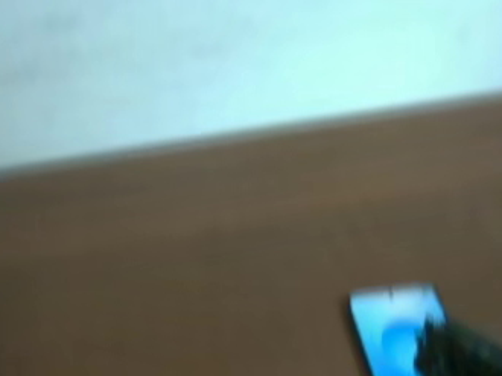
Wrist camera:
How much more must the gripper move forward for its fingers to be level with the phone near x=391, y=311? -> Approx. 0.230 m.
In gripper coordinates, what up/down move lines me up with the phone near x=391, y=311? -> Move the gripper 0.204 m down.
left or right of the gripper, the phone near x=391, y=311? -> Right, judging by the image.
